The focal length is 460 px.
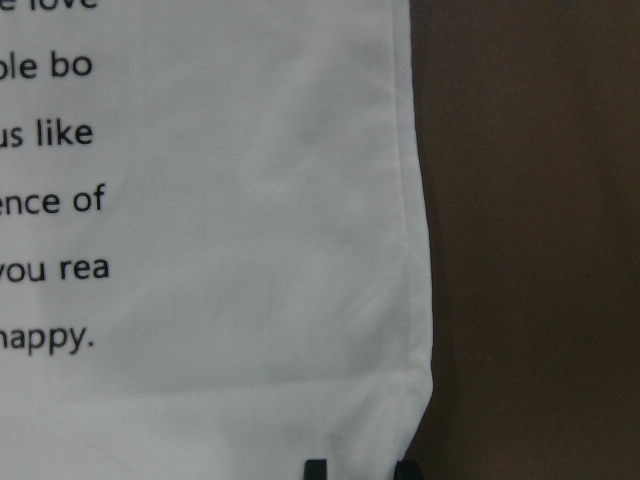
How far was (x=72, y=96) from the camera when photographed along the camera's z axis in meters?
0.15

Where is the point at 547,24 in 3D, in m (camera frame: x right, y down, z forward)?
(0.075, -0.071, 0.153)

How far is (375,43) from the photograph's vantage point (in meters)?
0.15

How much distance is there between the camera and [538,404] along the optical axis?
155 mm

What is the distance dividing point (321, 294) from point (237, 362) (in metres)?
0.04

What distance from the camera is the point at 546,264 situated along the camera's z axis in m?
0.15

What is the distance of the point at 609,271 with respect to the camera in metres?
0.15

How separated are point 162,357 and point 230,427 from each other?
0.105 ft

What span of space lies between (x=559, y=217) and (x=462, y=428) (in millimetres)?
78

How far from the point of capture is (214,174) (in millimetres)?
152

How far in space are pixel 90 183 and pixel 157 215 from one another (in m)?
0.02

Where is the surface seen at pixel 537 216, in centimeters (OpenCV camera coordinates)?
(7.2, -0.7, 15.4)

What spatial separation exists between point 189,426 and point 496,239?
0.12 m

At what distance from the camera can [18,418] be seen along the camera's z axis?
0.15 metres

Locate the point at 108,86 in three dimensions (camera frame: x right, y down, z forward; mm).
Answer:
(-69, -50, 151)

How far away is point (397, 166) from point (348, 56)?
39 millimetres

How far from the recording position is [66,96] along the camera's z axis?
15.1 centimetres

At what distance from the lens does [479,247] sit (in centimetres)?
15.4
